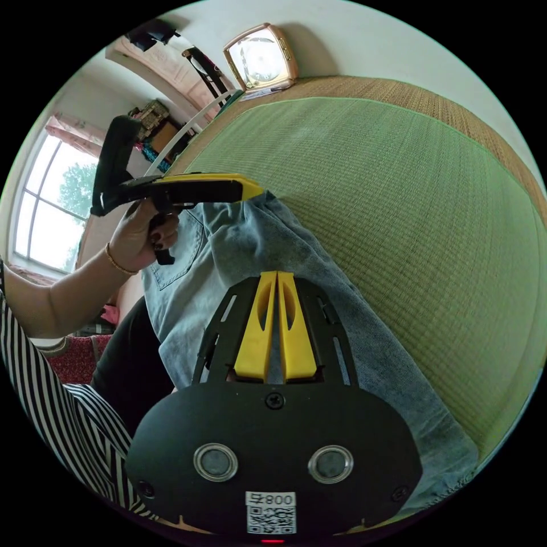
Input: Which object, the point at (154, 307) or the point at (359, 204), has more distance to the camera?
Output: point at (154, 307)
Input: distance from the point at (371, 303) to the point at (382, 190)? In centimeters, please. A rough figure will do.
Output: 15
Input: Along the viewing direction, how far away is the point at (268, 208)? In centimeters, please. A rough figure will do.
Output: 22
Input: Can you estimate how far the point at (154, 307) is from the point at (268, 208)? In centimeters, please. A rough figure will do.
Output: 31
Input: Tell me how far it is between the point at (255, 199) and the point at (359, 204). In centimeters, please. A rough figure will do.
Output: 15
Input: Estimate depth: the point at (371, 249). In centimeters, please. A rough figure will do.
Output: 16
